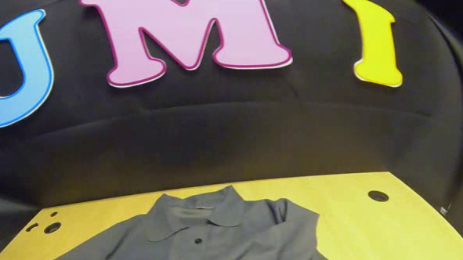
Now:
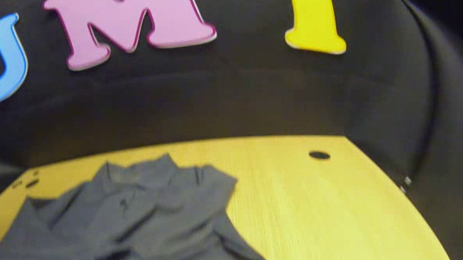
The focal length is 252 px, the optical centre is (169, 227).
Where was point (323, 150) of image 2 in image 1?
[380, 190]
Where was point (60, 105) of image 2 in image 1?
[94, 132]
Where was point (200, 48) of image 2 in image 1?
[271, 74]
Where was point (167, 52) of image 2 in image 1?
[233, 75]
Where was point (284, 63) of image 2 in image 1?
[349, 96]
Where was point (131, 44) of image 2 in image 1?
[193, 60]
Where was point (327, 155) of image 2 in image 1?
[385, 196]
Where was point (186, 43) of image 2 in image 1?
[259, 66]
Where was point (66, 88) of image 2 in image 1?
[103, 112]
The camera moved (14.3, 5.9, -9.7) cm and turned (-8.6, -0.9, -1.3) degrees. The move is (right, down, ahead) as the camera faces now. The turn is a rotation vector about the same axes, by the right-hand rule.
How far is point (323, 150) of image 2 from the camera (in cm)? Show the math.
In image 1: (380, 190)
Lens distortion: too large to triangulate
Depth ≈ 55.8 cm
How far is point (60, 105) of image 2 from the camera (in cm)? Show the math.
In image 1: (94, 132)
Lens distortion: too large to triangulate
Depth ≈ 56.7 cm
